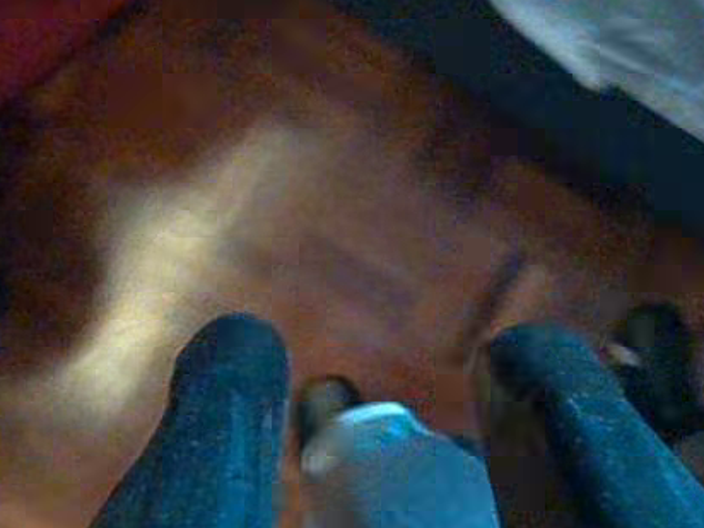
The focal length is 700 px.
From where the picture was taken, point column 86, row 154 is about 62.1 cm away.
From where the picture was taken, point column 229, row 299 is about 63.0 cm away.
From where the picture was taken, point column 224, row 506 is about 5.9 cm away.
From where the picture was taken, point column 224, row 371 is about 8.0 cm away.
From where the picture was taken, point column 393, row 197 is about 64.3 cm away.
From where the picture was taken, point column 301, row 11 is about 63.1 cm away.
